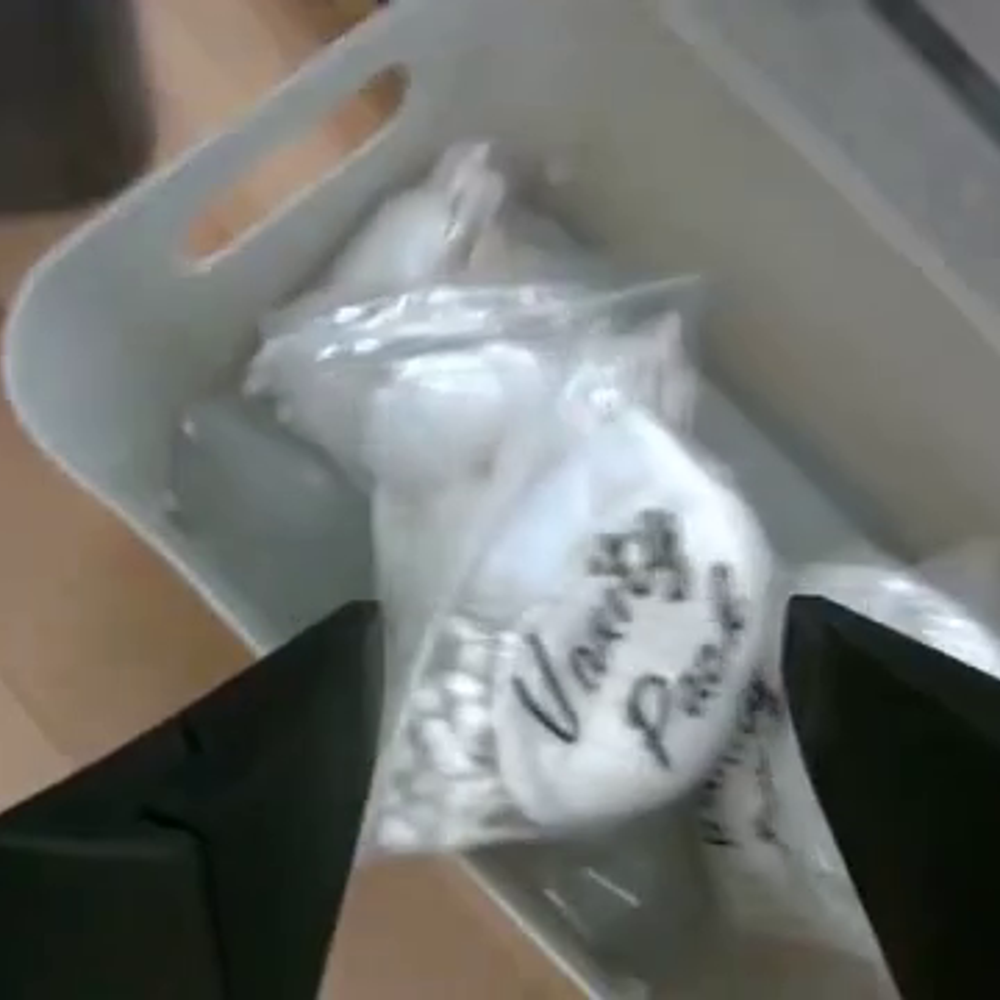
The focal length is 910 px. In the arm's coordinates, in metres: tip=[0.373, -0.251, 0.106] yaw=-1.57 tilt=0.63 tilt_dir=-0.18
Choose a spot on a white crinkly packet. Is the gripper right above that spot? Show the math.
White crinkly packet: pixel (579, 654)
Spot straight below the gripper: (545, 673)
Gap right in the picture ≈ 0.005 m
Gap up in the picture ≈ 0.003 m
Picture right, in the arm's axes = (cos(yaw), sin(yaw)) = (cos(-1.57), sin(-1.57)) = (0.001, -1.000)
Picture up, in the arm's axes = (-sin(yaw), cos(yaw)) = (1.000, 0.001)
Move = gap right * picture right + gap up * picture up = 0.005 * (0.001, -1.000) + 0.003 * (1.000, 0.001) = (0.003, -0.005) m
Goal = tip + move = (0.373, -0.251) + (0.003, -0.005) = (0.376, -0.256) m
Length of the move = sqrt(0.003^2 + (-0.005)^2) = 0.006 m
Lined up (within 0.02 m)? 0.006 < 0.02, so yes
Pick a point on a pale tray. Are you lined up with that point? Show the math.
Pale tray: pixel (165, 309)
Spot straight below the gripper: (545, 673)
Gap right in the picture ≈ -0.070 m
Gap up in the picture ≈ 0.066 m
Picture right, in the arm's axes = (cos(yaw), sin(yaw)) = (cos(-1.57), sin(-1.57)) = (0.001, -1.000)
Picture up, in the arm's axes = (-sin(yaw), cos(yaw)) = (1.000, 0.001)
Move = gap right * picture right + gap up * picture up = -0.070 * (0.001, -1.000) + 0.066 * (1.000, 0.001) = (0.066, 0.070) m
Goal = tip + move = (0.373, -0.251) + (0.066, 0.070) = (0.439, -0.181) m
Length of the move = sqrt(0.066^2 + 0.070^2) = 0.096 m
Lined up (within 0.02 m)? 0.096 >= 0.02, so no
